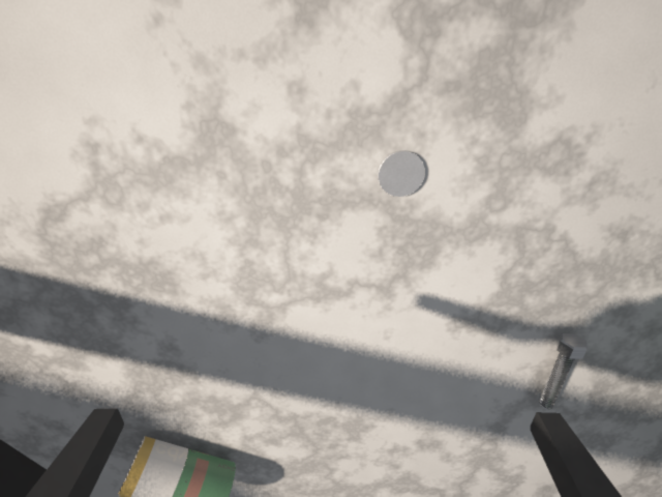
Checking: how far is the coin at [400, 173] from my camera right now in cm? Roughly is fine. -> 17 centimeters
How far do you reckon the bolt at [562, 366] is from the spot at pixel [413, 308] in cm? Roughly is fine. -> 9 centimeters
What's the 3D distance the spot at pixel [469, 445] to the spot at pixel [531, 45] in cm? Roughly is fine. -> 24 centimeters
Is the separation between the spot at pixel [479, 22] and the camera under 7 centimeters? Answer yes or no. -> No
What's the z-distance of the bolt at [562, 366] from the camera in cm? Roughly is fine. -> 22 centimeters
